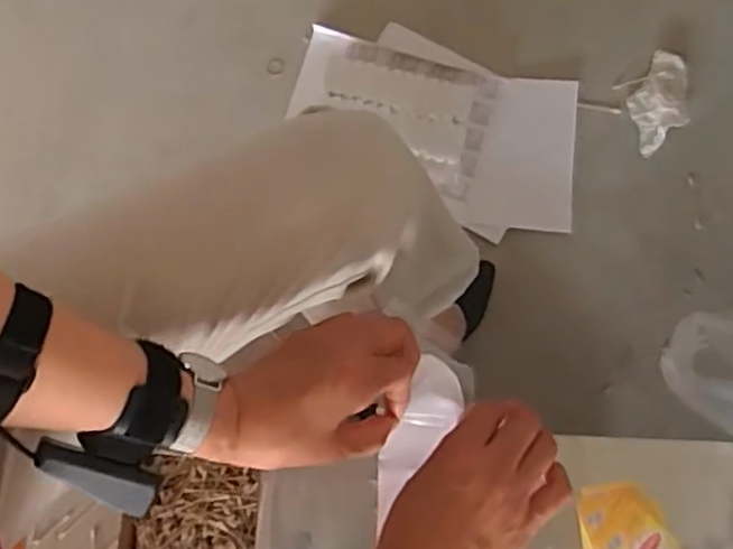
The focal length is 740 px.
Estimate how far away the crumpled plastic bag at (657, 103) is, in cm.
105.2
